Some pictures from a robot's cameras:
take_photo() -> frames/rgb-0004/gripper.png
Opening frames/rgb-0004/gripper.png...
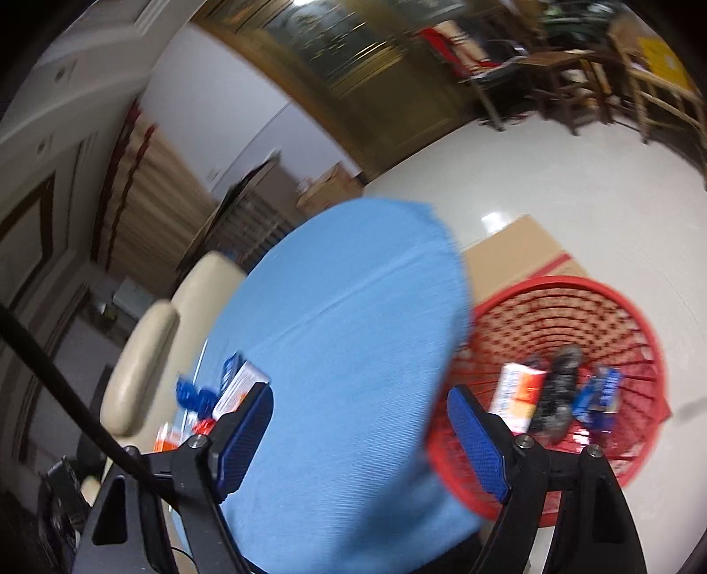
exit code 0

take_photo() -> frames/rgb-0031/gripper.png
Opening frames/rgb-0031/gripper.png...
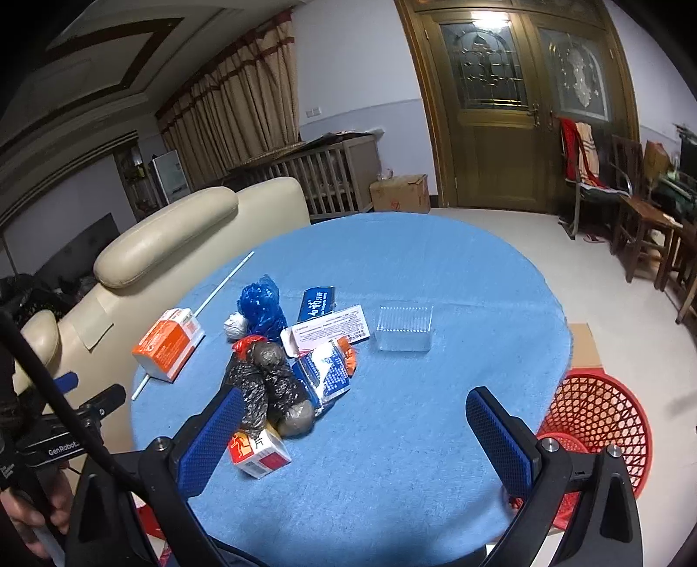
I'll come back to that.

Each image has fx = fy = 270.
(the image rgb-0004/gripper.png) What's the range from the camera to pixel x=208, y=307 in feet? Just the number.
3.2
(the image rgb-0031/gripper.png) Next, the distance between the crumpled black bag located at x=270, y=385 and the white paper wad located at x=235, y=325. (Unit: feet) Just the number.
0.7
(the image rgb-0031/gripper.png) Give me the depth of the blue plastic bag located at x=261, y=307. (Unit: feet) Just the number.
1.2
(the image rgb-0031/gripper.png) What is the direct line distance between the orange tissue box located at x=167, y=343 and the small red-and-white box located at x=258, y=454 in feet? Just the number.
1.0
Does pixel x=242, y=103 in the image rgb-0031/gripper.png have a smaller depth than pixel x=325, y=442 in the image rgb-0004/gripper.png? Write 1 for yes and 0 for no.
0
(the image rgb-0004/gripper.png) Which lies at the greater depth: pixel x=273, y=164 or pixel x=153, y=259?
pixel x=153, y=259
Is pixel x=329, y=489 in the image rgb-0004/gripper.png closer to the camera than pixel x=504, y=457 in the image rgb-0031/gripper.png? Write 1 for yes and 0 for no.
0
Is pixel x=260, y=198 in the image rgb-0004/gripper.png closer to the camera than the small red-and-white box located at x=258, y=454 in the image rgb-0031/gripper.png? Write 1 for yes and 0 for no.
0
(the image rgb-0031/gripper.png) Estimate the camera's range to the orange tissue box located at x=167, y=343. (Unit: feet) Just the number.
1.4
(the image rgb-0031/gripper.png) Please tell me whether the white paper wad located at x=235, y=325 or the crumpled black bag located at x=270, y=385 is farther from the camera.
white paper wad
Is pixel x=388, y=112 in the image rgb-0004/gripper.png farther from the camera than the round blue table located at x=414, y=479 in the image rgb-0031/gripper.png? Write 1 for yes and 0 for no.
1
